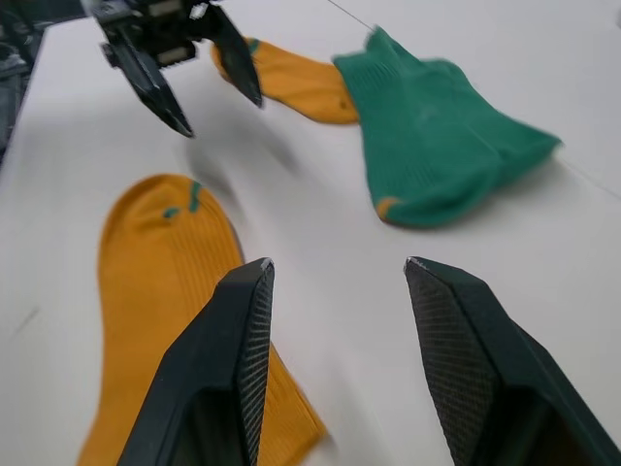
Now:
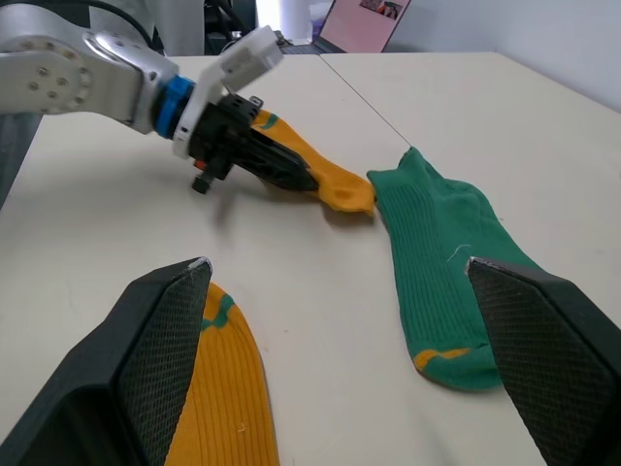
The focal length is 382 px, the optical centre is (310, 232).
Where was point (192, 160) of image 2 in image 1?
hidden
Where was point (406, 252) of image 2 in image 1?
[373, 127]
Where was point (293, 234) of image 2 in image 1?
[266, 131]
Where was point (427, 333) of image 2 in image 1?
[390, 188]
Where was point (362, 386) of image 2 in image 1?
[326, 238]
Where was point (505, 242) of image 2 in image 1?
[476, 103]
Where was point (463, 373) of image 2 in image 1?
[422, 214]
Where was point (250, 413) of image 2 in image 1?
[222, 266]
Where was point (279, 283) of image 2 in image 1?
[253, 171]
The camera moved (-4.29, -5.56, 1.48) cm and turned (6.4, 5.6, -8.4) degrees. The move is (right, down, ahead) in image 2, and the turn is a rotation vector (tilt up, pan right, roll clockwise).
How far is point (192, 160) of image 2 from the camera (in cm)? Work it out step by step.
Same point in image 1: hidden, so can't triangulate
Depth by eye: about 36.0 cm
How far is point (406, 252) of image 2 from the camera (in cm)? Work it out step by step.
Same point in image 1: (373, 127)
Lens distortion: small
Corrected for the turn = (373, 127) rotated by (-6.4, -5.6, 8.4) degrees = (345, 180)
Disparity in y = 180 - 252 = -72 px
Pixels from centre = 180 - 232 = -52 px
Depth = (focal length * move down - pixels from centre * move ahead) / disparity = (382 * (-5.56) - (-52) * 1.48) / (-72) = (-2123.92 - (-76.96)) / (-72) = -2046.96 / (-72) = 28.4 cm
